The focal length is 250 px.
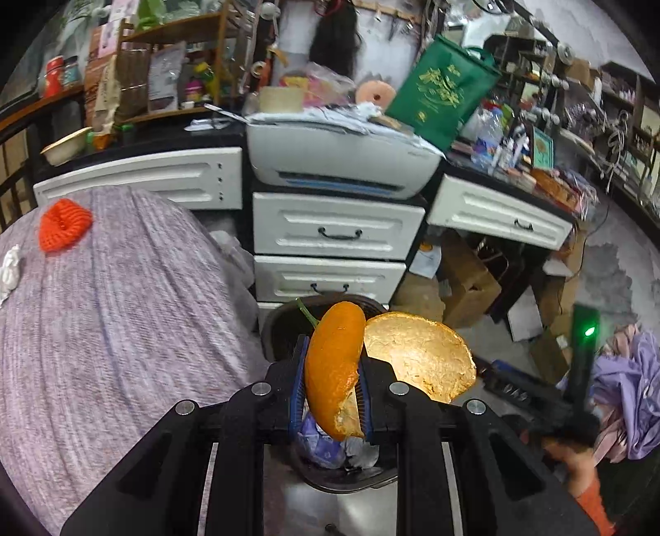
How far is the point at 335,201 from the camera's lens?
0.57 metres

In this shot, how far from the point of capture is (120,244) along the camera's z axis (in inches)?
8.17

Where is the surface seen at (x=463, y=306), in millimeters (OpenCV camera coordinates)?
(571, 130, 986)

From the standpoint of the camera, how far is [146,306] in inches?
6.45

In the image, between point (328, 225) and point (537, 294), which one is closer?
point (328, 225)

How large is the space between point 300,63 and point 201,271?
78.8 centimetres

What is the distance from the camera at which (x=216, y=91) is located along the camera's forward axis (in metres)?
0.57

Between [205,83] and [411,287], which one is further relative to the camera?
[411,287]

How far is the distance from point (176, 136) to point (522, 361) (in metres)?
1.69

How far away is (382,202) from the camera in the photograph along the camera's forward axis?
0.59m

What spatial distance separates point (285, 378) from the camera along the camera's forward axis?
0.274 feet

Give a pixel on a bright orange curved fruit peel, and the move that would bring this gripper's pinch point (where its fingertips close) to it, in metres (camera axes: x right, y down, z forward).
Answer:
[334,363], offset (0.002, -0.003, -0.041)

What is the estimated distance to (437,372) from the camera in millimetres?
106

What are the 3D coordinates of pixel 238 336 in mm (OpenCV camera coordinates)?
(-65, 42, 166)

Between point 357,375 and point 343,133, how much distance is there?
451mm

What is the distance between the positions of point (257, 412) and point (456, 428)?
61 millimetres

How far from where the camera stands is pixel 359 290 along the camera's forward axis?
2.539 ft

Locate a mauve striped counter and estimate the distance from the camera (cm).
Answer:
(115, 313), 15.1 cm

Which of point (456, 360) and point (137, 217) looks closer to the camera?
point (456, 360)
